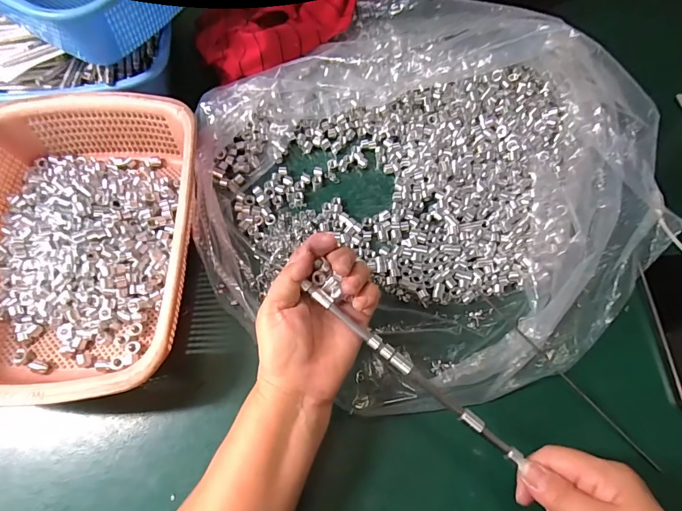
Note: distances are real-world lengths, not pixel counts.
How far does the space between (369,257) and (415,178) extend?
11.0cm

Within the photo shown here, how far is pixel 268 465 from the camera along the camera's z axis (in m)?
0.278

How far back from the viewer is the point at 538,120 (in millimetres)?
445

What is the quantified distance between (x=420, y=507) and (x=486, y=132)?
39.0 centimetres

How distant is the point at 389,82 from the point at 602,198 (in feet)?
0.885

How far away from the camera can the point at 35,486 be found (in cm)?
33.1

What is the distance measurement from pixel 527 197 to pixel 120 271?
42.0 cm

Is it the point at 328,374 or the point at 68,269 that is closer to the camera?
the point at 328,374

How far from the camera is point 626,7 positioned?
0.630m

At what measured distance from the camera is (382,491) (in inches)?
13.37

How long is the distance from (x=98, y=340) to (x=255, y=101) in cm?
30.1

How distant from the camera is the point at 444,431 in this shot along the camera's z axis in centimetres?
35.9

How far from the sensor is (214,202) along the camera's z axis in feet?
1.385

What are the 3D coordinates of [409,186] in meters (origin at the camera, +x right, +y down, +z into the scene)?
(0.077, -0.077, 0.451)

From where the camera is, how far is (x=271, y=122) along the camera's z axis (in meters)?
0.471

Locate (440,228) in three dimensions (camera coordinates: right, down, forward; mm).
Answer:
(108, -29, 433)

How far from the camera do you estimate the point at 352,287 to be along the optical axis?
0.310 metres

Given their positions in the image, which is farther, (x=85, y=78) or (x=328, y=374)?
(x=85, y=78)

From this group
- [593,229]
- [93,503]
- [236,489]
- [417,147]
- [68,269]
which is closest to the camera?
[236,489]

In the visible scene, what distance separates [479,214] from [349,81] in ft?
0.733

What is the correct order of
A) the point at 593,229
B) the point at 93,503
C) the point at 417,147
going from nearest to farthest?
the point at 93,503
the point at 593,229
the point at 417,147

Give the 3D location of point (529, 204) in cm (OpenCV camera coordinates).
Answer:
(20.2, -5.4, 42.8)

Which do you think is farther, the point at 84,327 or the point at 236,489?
the point at 84,327
